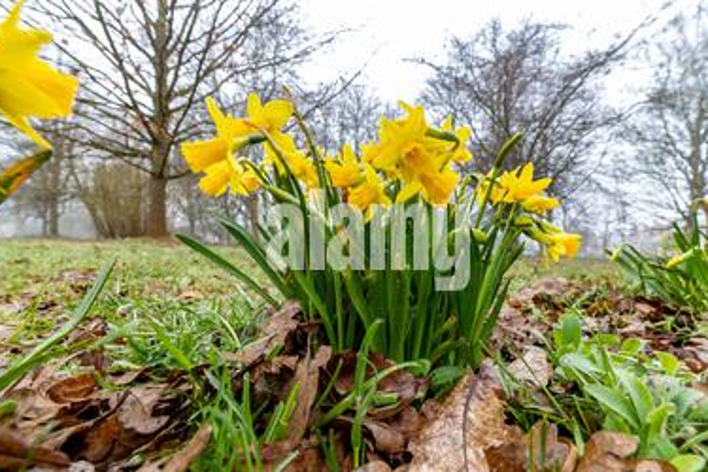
**Question:** Is the daffodil flower cluster at pixel (380,227) the larger one, or is the yellow flower in foreground at pixel (219,157)?
**Answer:** the daffodil flower cluster

**Question:** How much is the distance from the daffodil flower cluster at pixel (380,227) to the yellow flower in foreground at pixel (219,157), in inches?
**Answer:** roughly 4.7 inches

